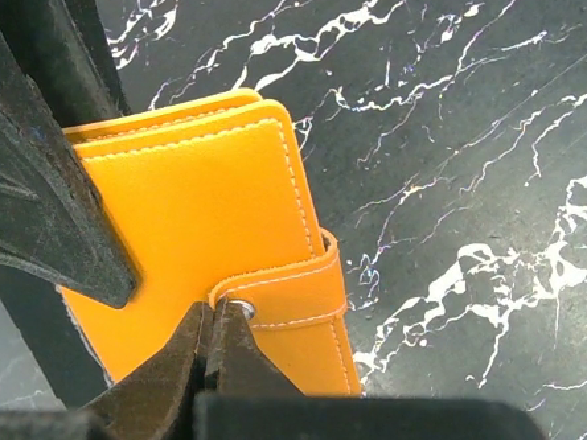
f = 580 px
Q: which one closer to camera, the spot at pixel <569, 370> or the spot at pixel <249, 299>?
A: spot at pixel <249, 299>
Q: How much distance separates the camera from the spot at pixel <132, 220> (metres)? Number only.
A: 0.134
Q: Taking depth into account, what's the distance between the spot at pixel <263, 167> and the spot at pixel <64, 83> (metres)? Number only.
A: 0.054
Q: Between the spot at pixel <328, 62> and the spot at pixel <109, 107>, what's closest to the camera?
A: spot at pixel <109, 107>
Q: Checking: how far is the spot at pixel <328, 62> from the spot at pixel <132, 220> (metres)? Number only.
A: 0.318
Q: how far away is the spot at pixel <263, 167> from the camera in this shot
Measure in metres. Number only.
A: 0.125
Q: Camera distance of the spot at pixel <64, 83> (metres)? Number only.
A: 0.135
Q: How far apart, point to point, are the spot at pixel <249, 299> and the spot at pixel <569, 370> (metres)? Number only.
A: 0.290
